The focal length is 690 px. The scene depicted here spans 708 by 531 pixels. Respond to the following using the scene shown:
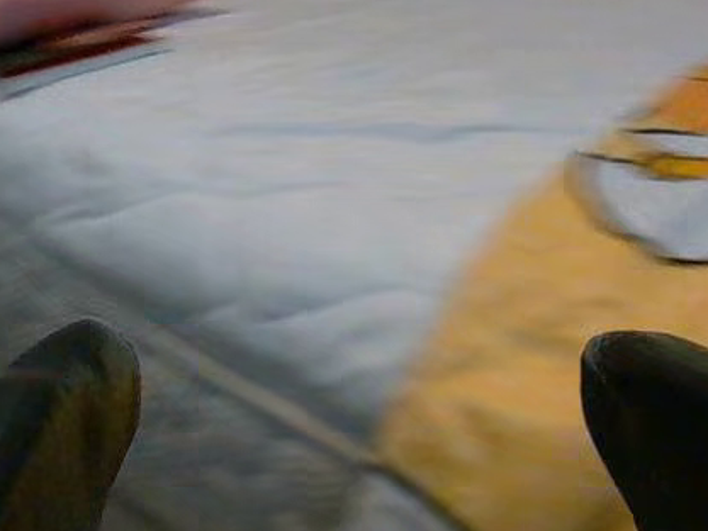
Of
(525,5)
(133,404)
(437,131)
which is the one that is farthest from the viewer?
(525,5)

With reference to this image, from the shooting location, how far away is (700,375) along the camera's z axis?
0.265 ft

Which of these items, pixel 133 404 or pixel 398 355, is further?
pixel 398 355

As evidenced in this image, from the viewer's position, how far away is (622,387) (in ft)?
0.307

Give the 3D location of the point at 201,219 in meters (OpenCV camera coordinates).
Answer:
(-0.102, -0.030, 0.453)

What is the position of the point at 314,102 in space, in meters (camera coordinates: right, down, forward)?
(-0.034, -0.137, 0.586)

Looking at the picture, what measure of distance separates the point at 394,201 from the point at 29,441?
386mm

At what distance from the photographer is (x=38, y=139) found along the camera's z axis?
22.00 inches

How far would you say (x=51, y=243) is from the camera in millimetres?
514

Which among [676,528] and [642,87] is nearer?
[676,528]

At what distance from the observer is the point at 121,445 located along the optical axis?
0.095m

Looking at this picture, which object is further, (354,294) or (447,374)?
(354,294)

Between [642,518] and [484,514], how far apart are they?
0.190m

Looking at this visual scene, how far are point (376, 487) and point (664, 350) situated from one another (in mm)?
228

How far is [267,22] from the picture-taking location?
84.5 centimetres

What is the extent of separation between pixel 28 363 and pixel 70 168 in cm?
49.2

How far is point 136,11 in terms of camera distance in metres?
0.820

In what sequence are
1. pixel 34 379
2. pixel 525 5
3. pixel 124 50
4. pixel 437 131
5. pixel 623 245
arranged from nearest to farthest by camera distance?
1. pixel 34 379
2. pixel 623 245
3. pixel 437 131
4. pixel 124 50
5. pixel 525 5

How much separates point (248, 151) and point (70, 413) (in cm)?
44.9

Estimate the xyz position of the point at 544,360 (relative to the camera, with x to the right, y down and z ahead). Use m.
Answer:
(0.081, 0.041, 0.301)

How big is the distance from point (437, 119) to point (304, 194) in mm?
151

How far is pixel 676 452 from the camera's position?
0.083 m

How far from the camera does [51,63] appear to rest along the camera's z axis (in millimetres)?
690
